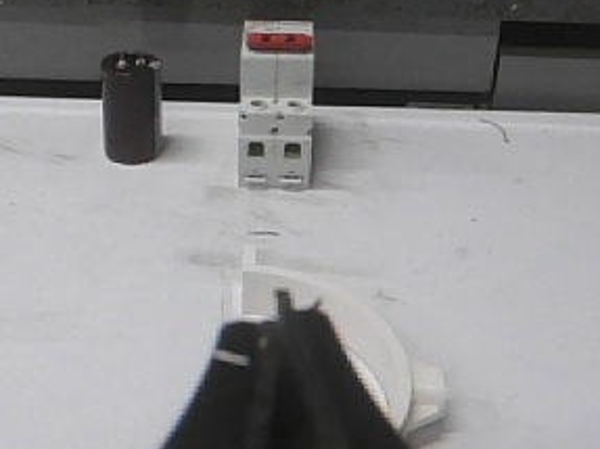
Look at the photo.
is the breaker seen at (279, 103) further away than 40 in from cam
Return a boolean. False
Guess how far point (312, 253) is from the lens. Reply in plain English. Point (312, 253) is at a depth of 0.461 m.
